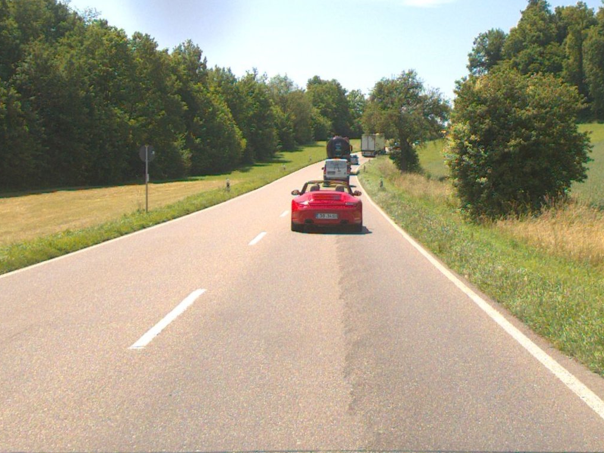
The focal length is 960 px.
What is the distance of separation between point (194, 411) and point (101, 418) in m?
0.60

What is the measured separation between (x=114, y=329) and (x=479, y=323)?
375 centimetres

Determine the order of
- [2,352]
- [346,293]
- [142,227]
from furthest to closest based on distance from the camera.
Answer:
[142,227]
[346,293]
[2,352]

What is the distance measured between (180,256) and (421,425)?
12.7 metres

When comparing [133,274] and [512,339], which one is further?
[133,274]

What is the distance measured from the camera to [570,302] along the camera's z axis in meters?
9.86

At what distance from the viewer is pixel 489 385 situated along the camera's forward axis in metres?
7.16

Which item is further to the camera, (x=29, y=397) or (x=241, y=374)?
(x=241, y=374)

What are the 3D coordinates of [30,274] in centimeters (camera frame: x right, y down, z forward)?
(-435, 73, 1579)

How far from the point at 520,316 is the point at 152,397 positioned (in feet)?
16.4

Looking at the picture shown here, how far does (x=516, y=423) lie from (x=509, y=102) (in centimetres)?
2823

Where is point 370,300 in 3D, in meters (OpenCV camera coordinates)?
(0.84, 0.87, 11.79)

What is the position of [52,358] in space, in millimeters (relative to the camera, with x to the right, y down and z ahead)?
(-2138, 1071, 8439)

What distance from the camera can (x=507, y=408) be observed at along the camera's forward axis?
643 cm

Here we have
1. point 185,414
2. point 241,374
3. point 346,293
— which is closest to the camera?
point 185,414

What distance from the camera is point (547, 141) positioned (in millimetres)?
32840

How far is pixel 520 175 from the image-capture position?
33642mm

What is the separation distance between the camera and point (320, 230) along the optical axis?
83.0 feet

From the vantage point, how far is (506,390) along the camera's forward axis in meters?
6.87

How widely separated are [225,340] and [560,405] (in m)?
3.49

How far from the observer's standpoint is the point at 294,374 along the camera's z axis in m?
7.55

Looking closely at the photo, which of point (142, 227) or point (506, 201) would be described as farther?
point (506, 201)

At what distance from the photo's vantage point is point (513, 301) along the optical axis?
1104 centimetres
